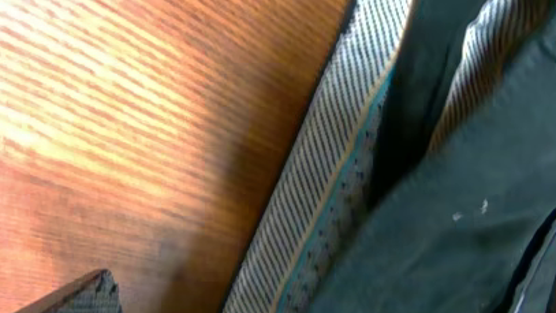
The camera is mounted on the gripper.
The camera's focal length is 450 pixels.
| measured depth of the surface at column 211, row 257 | 15.7 centimetres. |
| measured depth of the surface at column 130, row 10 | 11.4 centimetres. |
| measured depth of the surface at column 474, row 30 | 14.4 centimetres. |
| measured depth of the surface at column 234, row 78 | 12.9 centimetres. |
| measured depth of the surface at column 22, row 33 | 11.1 centimetres. |
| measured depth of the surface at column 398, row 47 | 13.7 centimetres. |
